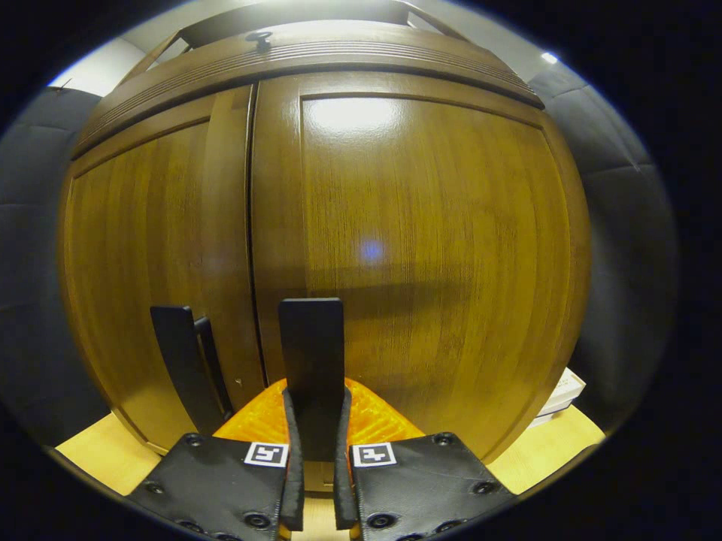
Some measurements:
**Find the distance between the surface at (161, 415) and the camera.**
13.3 cm

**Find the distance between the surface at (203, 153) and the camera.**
11.7 cm

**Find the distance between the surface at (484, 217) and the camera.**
13.9 cm

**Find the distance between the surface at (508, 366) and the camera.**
15.6 cm

